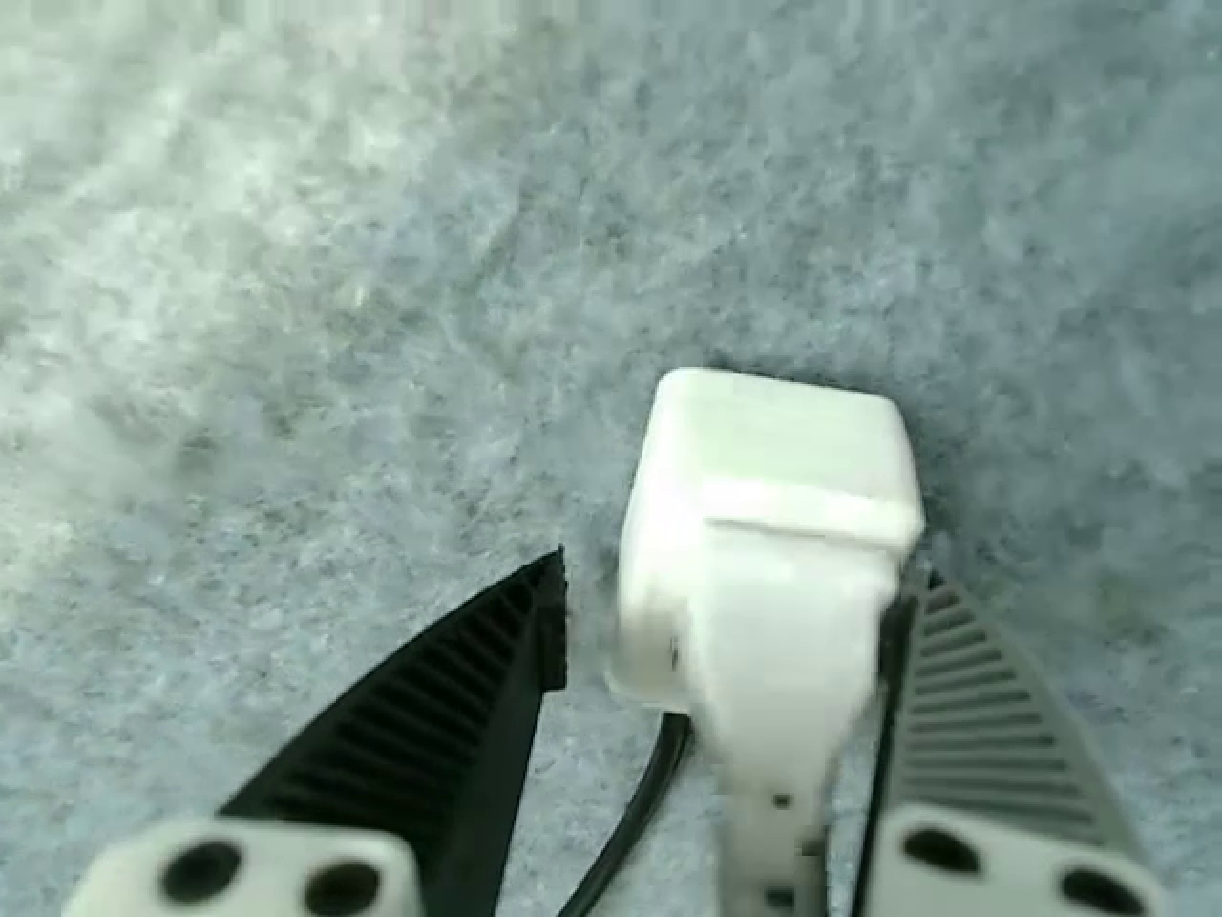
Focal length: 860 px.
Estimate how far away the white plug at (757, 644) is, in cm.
10.1
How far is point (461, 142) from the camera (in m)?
0.090
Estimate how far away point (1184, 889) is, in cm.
17.8
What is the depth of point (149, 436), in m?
0.113
